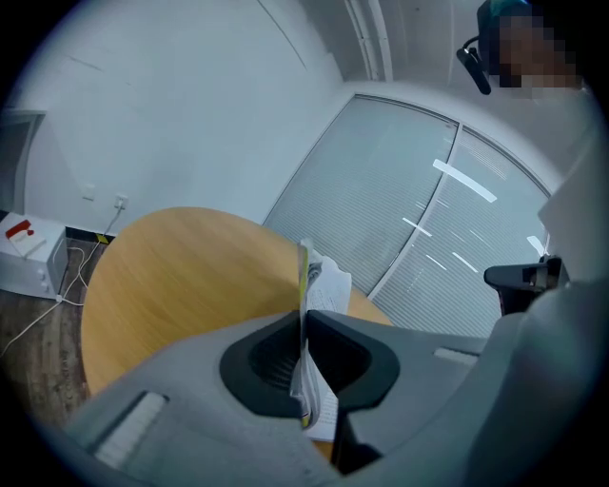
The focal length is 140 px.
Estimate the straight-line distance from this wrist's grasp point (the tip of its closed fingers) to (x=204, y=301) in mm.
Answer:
172

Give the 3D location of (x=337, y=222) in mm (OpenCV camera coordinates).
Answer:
(247, -152, 1037)

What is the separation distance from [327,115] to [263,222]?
4.388 feet

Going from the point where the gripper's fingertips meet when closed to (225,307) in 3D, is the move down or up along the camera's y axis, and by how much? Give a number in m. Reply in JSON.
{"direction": "down", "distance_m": 0.047}

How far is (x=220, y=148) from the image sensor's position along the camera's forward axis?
0.914 metres

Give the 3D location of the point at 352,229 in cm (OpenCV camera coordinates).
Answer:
(34.2, -9.1, 97.7)

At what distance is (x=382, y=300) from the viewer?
81.4 cm

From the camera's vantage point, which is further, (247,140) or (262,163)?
(262,163)

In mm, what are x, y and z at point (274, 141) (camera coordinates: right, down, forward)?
(-277, -959, 1175)

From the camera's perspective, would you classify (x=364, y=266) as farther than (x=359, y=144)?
No

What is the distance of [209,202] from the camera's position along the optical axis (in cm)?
109.6

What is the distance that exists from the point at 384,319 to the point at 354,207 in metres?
0.745

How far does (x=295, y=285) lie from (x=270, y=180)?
127.2 centimetres

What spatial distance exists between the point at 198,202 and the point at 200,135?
52.6 cm

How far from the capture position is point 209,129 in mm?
773

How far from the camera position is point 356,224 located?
971mm

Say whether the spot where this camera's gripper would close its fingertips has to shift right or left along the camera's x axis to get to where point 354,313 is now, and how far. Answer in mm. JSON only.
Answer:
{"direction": "right", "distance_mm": 173}

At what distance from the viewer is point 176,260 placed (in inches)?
7.95

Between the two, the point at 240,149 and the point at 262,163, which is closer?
the point at 240,149

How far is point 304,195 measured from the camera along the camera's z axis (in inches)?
47.26

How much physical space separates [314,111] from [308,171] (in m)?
0.713

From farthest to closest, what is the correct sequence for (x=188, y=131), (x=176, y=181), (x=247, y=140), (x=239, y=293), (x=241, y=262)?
(x=247, y=140)
(x=176, y=181)
(x=188, y=131)
(x=241, y=262)
(x=239, y=293)

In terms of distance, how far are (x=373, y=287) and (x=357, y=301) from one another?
12.10 inches

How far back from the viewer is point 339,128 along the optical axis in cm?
115.7

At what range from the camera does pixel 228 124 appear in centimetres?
84.0

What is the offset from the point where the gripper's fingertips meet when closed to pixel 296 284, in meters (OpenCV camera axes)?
(-0.030, 0.072, 0.304)

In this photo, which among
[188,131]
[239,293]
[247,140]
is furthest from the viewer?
[247,140]
